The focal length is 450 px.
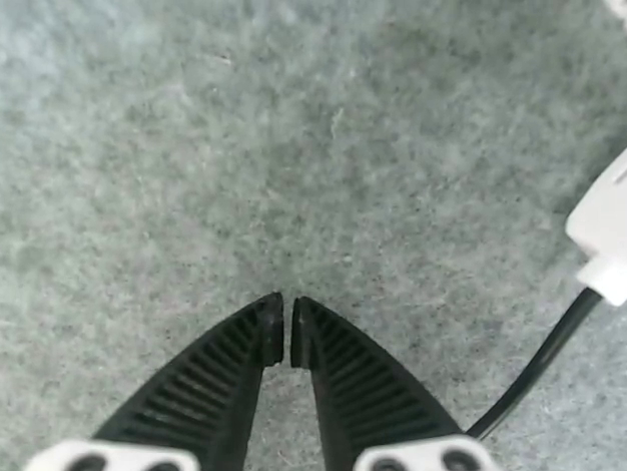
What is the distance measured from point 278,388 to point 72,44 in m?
0.106

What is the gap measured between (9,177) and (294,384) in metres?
0.095

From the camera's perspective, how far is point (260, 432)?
0.470 feet

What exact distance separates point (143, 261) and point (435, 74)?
0.088 metres

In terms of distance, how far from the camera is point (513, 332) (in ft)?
0.442

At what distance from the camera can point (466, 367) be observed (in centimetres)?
13.8

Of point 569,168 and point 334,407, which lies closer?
point 334,407

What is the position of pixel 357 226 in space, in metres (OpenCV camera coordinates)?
(0.012, -0.002, 0.121)

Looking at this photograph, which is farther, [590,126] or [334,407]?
[590,126]

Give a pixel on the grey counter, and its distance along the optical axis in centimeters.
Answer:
(293,146), 11.3 centimeters

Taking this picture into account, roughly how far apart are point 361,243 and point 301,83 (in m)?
0.044

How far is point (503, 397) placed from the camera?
13.9cm

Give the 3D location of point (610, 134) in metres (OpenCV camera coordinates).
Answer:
(0.075, -0.026, 0.116)

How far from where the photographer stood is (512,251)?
12.6cm

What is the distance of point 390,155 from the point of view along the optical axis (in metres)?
0.115

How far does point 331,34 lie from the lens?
4.11 inches

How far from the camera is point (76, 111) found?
0.355ft

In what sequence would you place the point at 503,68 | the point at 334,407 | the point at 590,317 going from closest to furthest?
the point at 334,407 → the point at 503,68 → the point at 590,317
